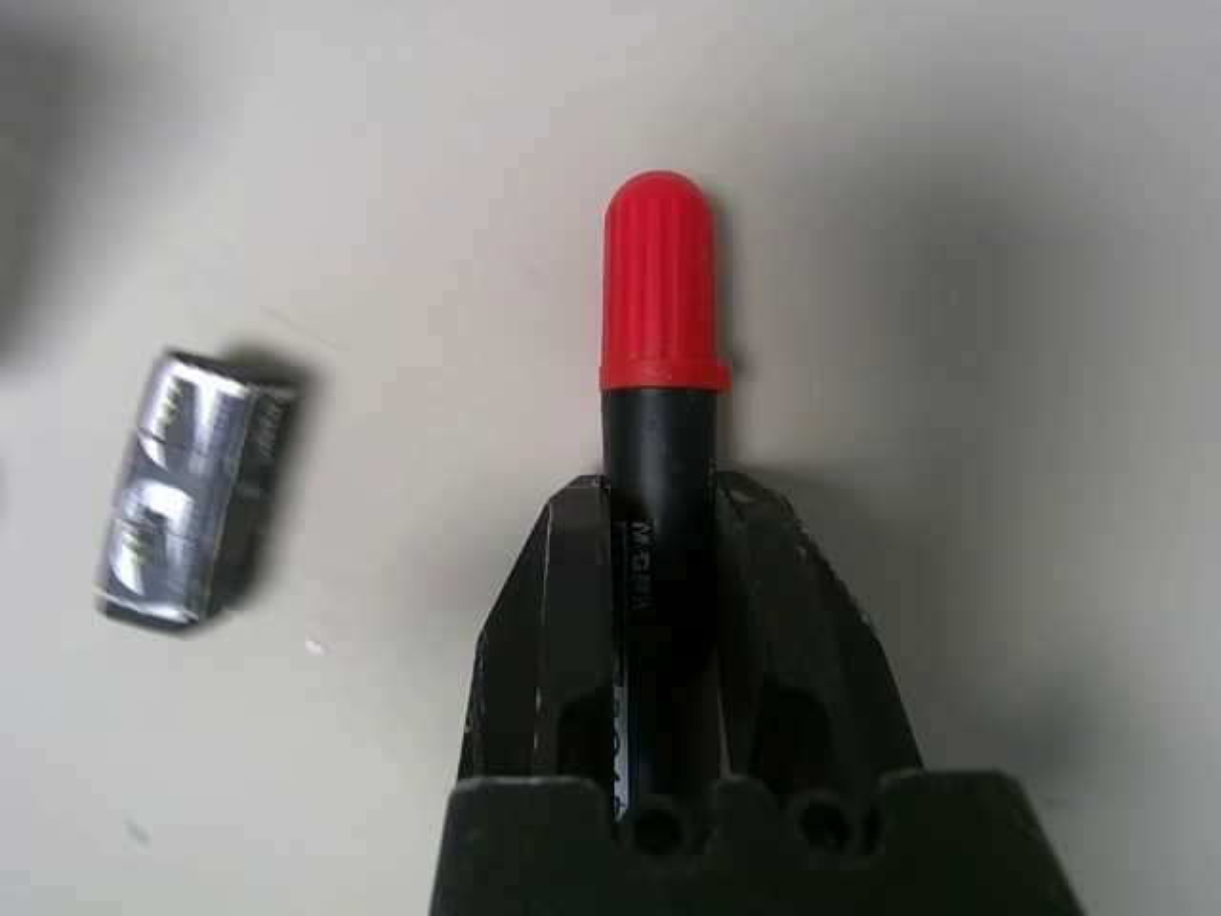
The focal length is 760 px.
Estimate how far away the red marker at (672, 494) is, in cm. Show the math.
True span ≈ 1.5 cm
Endpoints: (611, 494), (712, 494)
Apparent span = 712 − 611 = 101 px
Distance from the camera = focal length × true span / apparent span = 760 × 1.5 / 101 = 11.3 cm
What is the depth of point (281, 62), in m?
0.123
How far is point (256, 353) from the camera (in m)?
0.125
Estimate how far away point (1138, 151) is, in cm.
12.2
